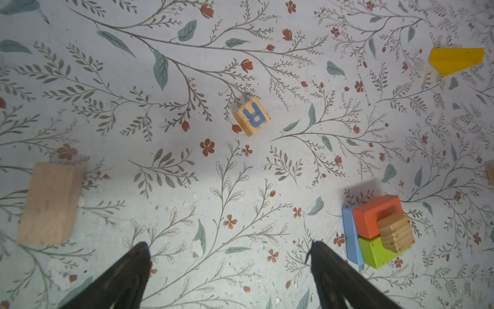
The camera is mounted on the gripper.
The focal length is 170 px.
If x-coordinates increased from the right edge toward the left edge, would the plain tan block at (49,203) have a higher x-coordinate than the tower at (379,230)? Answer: Yes.
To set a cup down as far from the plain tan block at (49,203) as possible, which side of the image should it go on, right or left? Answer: Right.
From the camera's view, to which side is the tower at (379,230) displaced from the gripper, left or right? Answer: Right.
